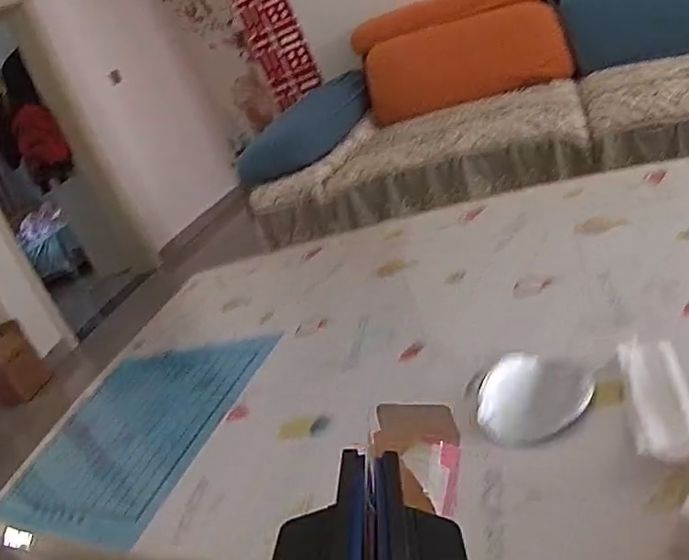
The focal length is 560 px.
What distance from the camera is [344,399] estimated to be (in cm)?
54.0

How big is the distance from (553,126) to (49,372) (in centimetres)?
239.7

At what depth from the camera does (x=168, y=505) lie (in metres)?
0.493

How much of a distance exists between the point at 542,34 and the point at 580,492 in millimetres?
1783

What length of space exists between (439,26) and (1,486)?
7.652 feet

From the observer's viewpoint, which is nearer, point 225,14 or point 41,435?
point 41,435

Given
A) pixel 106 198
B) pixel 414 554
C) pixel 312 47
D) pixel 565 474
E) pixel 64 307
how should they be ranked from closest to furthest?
pixel 414 554 → pixel 565 474 → pixel 312 47 → pixel 106 198 → pixel 64 307

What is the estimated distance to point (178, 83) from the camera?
3.759 m

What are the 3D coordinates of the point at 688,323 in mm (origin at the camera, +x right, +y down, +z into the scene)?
(300, 31, 427)

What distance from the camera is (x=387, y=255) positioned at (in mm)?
819

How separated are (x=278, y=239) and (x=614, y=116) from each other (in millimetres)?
1018

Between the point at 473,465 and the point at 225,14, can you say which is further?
the point at 225,14

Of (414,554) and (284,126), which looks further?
(284,126)

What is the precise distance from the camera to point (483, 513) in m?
0.350

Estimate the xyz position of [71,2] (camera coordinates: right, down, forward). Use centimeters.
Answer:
(-172.8, -180.3, 298.1)

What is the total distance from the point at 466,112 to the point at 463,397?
4.476ft

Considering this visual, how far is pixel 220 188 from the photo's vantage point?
13.208ft

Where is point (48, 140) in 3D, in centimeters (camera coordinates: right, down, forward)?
(-177.0, -87.2, 298.8)

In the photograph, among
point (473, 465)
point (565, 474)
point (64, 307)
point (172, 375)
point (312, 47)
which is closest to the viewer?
point (565, 474)

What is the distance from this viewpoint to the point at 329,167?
167.9 centimetres

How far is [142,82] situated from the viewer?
3461 millimetres

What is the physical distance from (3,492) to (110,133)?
296.3cm

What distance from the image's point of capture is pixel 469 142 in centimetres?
139.1
